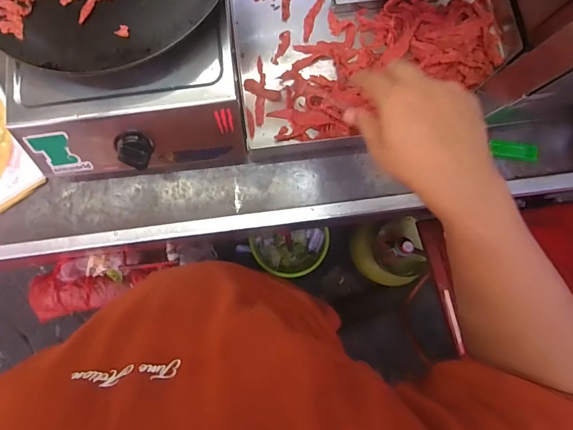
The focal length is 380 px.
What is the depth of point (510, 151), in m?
0.503
